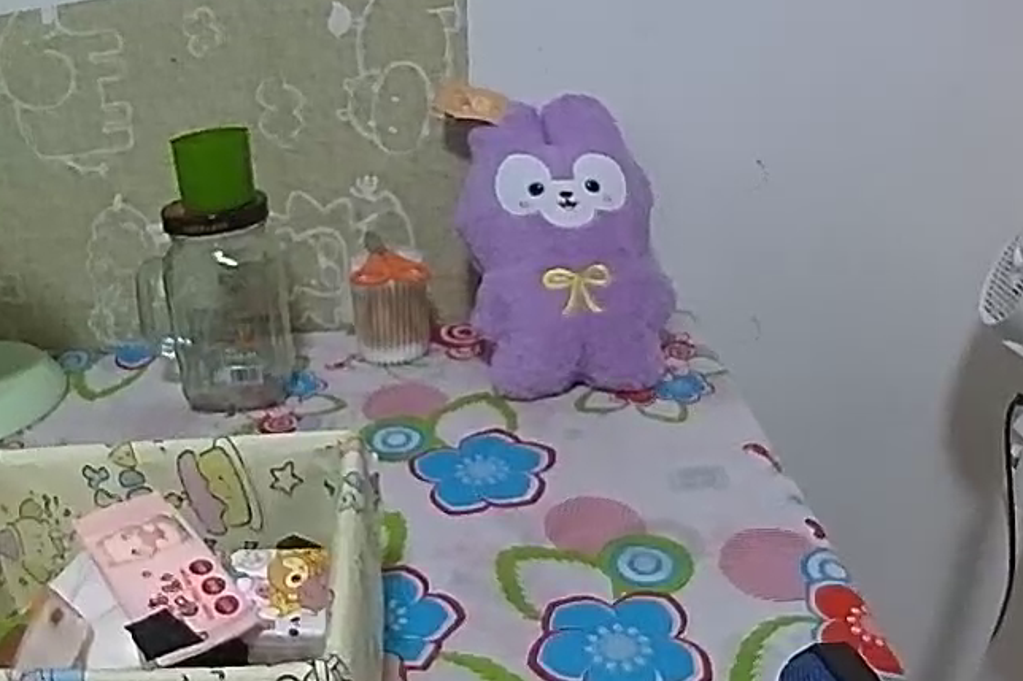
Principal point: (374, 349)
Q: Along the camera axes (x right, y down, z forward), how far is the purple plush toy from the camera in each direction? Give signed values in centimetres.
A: (13.6, -4.9, 63.2)
